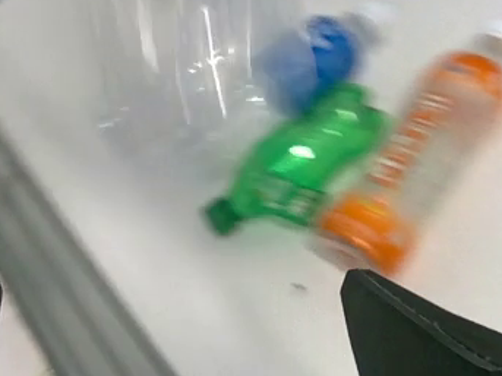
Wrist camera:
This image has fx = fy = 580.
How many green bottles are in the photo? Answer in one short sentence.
There is one green bottle.
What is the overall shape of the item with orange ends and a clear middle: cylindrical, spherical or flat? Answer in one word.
Cylindrical
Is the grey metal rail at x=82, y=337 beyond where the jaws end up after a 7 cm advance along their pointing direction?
Yes.
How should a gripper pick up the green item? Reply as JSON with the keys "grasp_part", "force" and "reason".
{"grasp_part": "across the middle of the body", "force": "gentle", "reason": "it looks like thin plastic that could crumple if squeezed hard"}
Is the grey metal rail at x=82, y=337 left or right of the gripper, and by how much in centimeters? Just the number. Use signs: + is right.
-7.8
